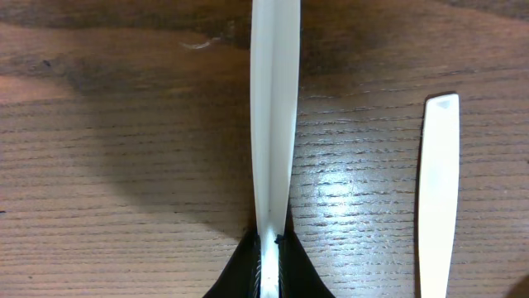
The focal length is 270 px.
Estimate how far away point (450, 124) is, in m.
0.073
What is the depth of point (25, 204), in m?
0.090
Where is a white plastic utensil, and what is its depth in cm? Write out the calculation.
Position in the image: (440, 156)
Opposite edges: (419, 194), (457, 196)
Size in the image = sqrt((457 - 419)^2 + (196 - 194)^2) = 38 px
Physical size ≈ 1.2 cm
Distance from the camera = focal length * physical size / size in the image = 270 * 1.2 / 38 = 8.5 cm
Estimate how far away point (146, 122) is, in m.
0.075
